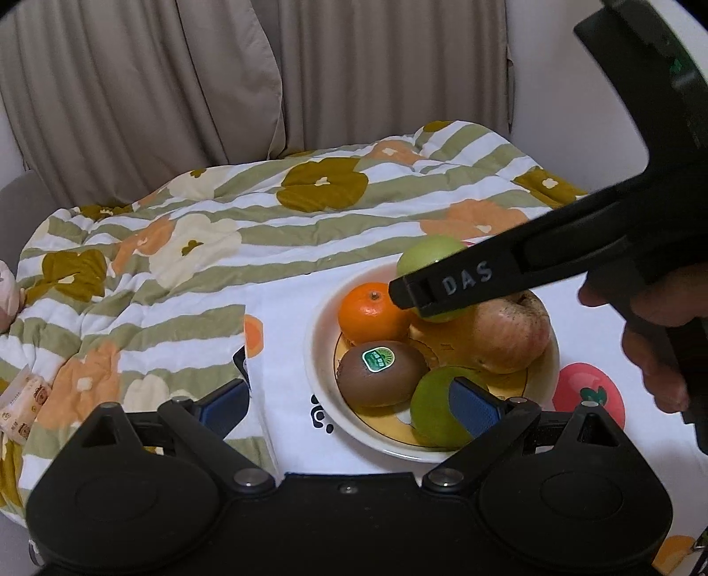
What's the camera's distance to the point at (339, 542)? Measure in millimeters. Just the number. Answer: 45
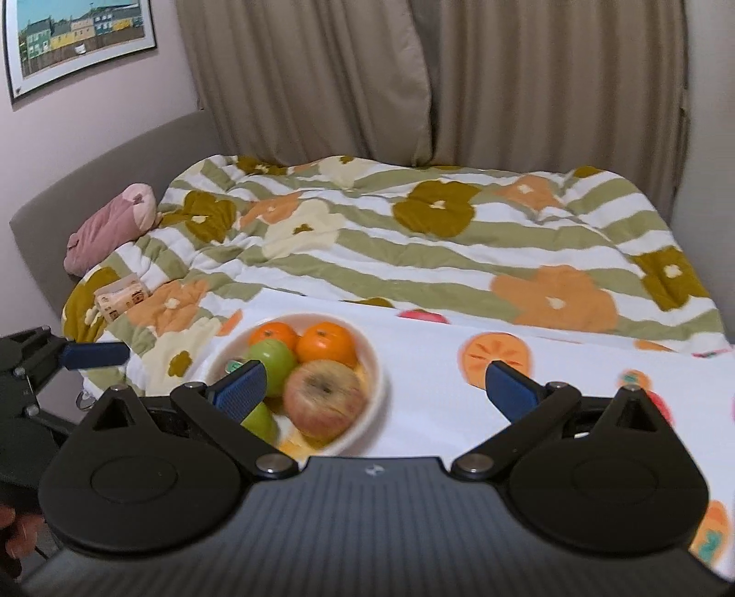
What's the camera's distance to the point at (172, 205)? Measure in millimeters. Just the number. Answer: 1112
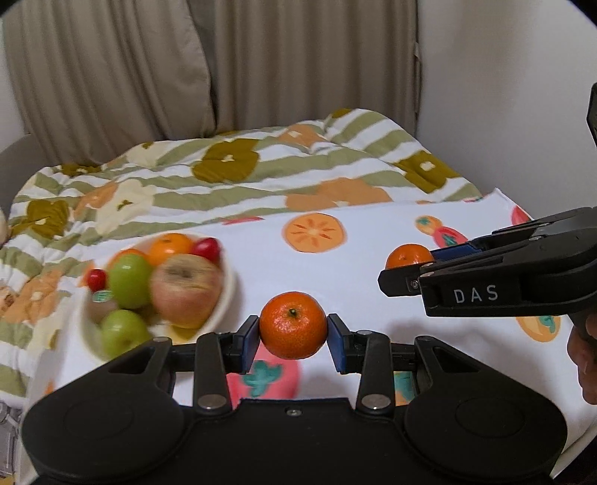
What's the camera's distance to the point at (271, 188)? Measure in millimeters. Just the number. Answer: 805
